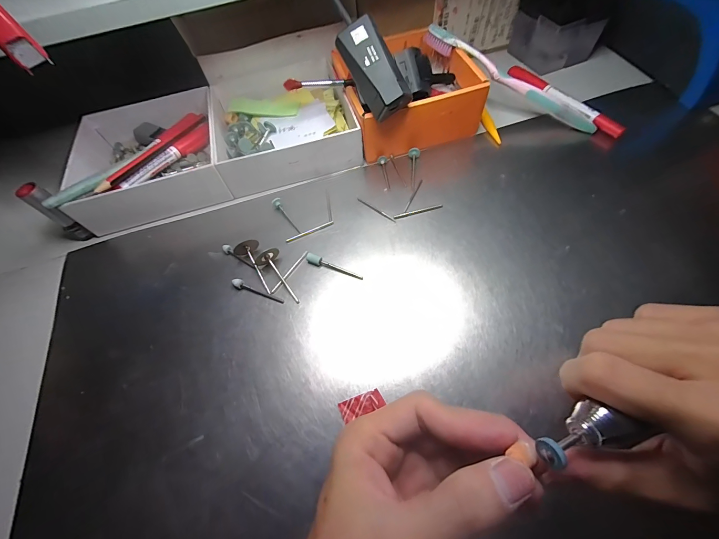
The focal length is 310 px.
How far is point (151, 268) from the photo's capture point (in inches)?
10.35

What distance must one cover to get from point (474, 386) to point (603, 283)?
0.125 m

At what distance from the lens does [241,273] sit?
9.74 inches

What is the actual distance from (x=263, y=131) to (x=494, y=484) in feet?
1.077

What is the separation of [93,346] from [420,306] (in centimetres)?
24.5

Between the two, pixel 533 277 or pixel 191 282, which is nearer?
pixel 533 277

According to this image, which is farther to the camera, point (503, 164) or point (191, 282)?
point (503, 164)

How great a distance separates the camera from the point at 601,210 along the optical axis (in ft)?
0.826

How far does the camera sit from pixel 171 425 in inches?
7.81

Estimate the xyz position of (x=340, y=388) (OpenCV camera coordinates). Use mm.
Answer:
(-12, 77, 198)

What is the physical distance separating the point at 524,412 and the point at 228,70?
16.12 inches

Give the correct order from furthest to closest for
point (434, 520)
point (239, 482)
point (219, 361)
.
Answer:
point (219, 361), point (239, 482), point (434, 520)

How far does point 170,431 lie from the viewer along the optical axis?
19.7 cm

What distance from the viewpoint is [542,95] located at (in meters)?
0.287

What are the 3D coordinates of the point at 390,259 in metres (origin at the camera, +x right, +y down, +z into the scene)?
(0.025, -0.008, 0.242)

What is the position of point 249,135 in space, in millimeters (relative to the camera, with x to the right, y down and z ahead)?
(-114, -139, 316)

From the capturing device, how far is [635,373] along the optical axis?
0.119 metres

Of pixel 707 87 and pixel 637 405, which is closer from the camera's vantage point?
pixel 637 405

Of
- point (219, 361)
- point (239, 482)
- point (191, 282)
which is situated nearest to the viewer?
point (239, 482)

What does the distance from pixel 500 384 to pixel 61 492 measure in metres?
0.283

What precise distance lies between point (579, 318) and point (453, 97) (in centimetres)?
20.5

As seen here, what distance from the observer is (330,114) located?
0.310 metres

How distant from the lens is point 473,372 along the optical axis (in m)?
0.198
